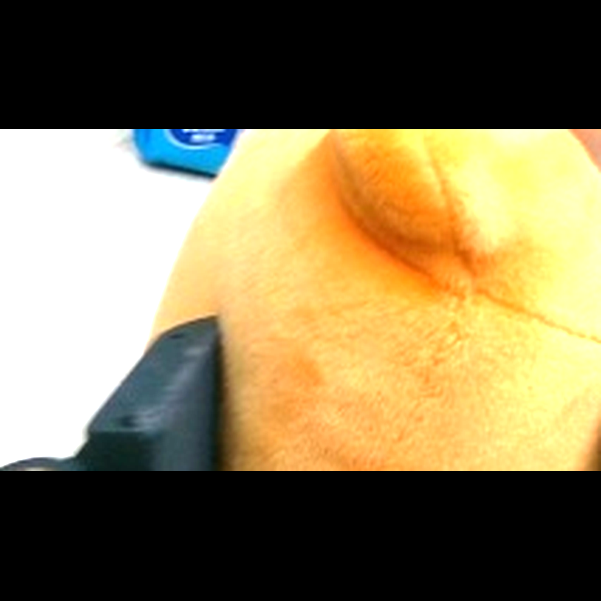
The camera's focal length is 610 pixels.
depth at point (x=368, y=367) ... 7.6 centimeters
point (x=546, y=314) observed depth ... 7.5 centimeters
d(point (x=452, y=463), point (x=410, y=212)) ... 3.1 centimeters
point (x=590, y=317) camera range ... 7.8 centimeters
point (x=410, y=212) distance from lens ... 7.5 centimeters
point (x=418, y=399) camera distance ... 7.4 centimeters
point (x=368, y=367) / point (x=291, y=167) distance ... 3.0 centimeters
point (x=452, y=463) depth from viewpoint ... 7.4 centimeters
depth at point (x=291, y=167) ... 8.5 centimeters
